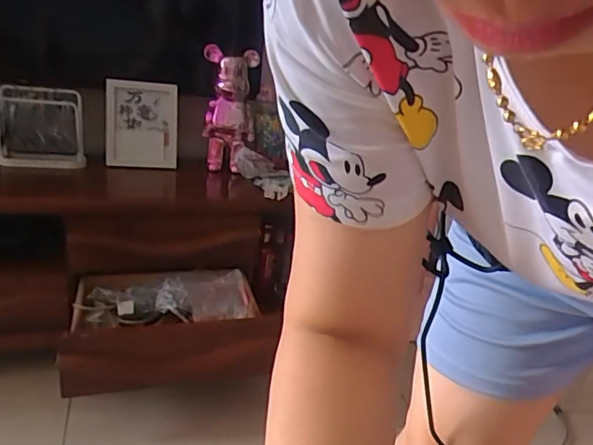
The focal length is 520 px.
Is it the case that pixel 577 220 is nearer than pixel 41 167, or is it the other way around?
pixel 577 220

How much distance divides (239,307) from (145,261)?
292mm

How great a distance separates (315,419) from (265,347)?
90.4 centimetres

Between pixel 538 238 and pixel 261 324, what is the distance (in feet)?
3.286

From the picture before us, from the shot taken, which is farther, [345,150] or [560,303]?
[560,303]

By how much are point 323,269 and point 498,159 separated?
12.8cm

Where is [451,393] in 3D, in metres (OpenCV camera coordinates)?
(0.160, 0.177, 0.528)

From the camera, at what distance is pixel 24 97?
1255 mm

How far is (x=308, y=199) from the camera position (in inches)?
12.21

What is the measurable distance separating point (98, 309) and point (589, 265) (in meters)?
1.135

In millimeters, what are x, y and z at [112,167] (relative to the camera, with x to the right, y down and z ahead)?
(-474, -143, 1378)

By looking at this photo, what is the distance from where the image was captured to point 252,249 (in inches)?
54.15

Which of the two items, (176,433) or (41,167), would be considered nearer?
(176,433)

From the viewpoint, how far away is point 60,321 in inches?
58.81

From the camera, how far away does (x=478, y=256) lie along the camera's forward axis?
47.5 centimetres

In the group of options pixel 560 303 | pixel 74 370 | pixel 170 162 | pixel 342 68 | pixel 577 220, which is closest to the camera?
pixel 577 220

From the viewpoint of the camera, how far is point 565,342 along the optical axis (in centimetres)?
49.3

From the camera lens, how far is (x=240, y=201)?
1448 millimetres

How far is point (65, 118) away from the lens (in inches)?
50.48

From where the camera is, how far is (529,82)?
0.194 m

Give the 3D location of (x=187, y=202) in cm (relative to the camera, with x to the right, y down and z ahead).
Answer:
(-29.6, -5.4, 144.1)

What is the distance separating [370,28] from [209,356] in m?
0.976

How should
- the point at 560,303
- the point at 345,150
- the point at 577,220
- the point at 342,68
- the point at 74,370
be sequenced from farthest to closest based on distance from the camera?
the point at 74,370, the point at 560,303, the point at 345,150, the point at 342,68, the point at 577,220
